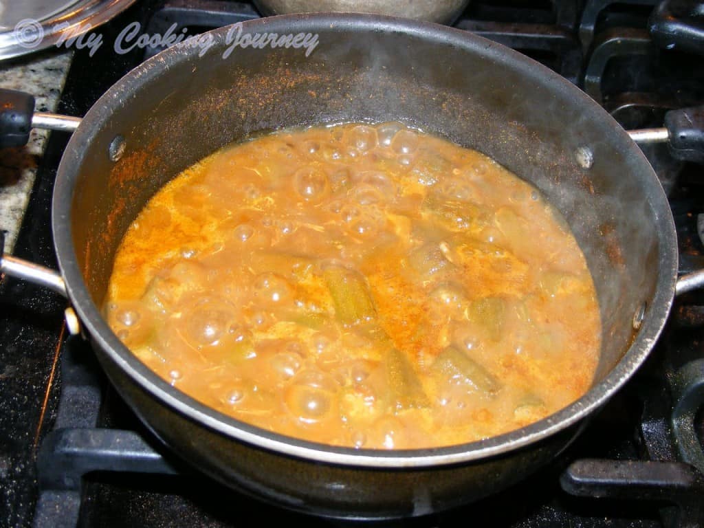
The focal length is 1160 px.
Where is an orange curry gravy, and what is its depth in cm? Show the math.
Position in the image: (359, 291)
Opposite edges: (116, 263), (598, 316)
Size in the image = √((598 - 116)² + (316 - 263)²) = 485 px
Actual size ≈ 20.8 cm
Distance from the camera = focal length × actual size / size in the image = 1160 × 20.8 / 485 = 49.7 cm
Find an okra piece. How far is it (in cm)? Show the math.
Position in the image: (465, 370)
Opposite edges: (438, 355), (500, 388)
Size in the image = √((500 - 438)² + (388 - 355)²) = 70 px
Actual size ≈ 2.8 cm
Distance from the camera = focal length × actual size / size in the image = 1160 × 2.8 / 70 = 46.4 cm
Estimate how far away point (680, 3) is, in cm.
51.1
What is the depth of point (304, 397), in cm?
45.2
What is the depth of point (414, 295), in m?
0.50
